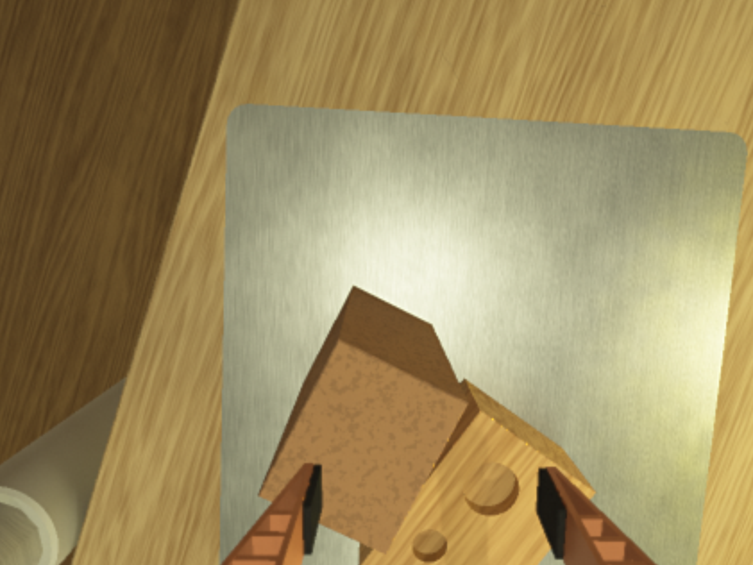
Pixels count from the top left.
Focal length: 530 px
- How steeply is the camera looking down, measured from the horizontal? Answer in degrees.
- 81 deg.
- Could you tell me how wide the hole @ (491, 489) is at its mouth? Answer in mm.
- 37 mm.
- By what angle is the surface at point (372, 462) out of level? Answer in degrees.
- 0 deg.
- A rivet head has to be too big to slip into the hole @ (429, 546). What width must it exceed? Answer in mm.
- 23 mm.
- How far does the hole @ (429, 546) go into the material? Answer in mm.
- 9 mm.
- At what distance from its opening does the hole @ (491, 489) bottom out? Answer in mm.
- 11 mm.
